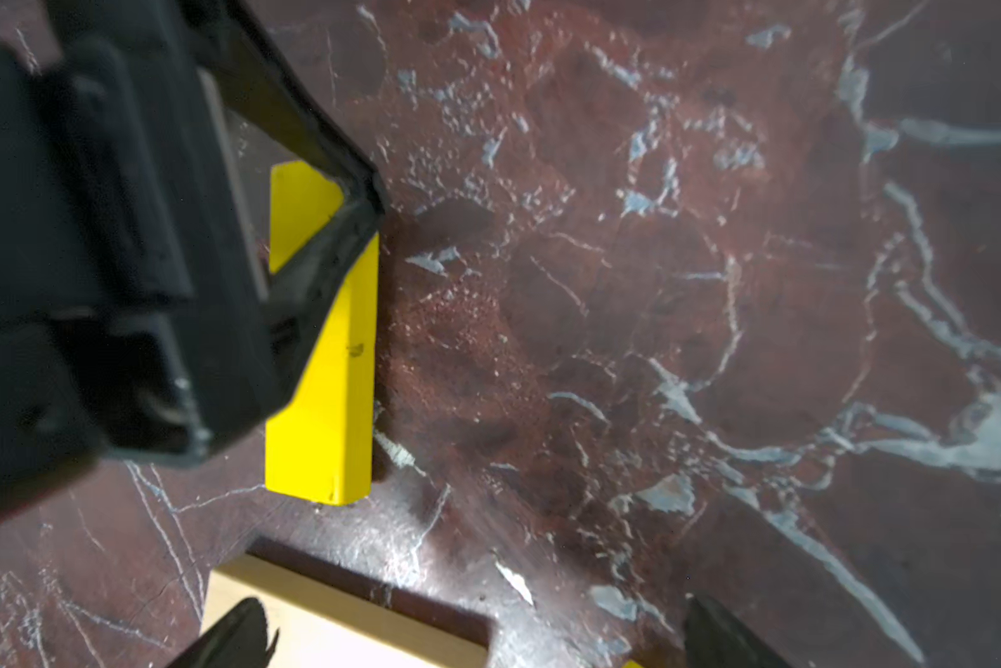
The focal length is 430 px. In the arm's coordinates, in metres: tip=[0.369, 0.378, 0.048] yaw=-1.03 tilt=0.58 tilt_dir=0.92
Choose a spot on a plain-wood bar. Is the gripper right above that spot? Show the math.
Plain-wood bar: pixel (348, 652)
Going straight down, the gripper lands at: (501, 565)
Offset right in the picture ≈ -0.042 m
Offset up in the picture ≈ -0.021 m
Picture right, in the arm's axes = (cos(yaw), sin(yaw)) = (cos(-1.03), sin(-1.03)) = (0.515, -0.857)
Picture up, in the arm's axes = (-sin(yaw), cos(yaw)) = (0.857, 0.515)
Move = offset right · picture right + offset up · picture up = -0.042 · (0.515, -0.857) + (-0.021) · (0.857, 0.515) = (-0.040, 0.025) m
Target = tip + move = (0.369, 0.378) + (-0.040, 0.025) = (0.329, 0.403) m
Distance to move = √((-0.040)² + 0.025²) = 0.047 m
Lined up (within 0.02 m)? 0.047 ≥ 0.02, so no
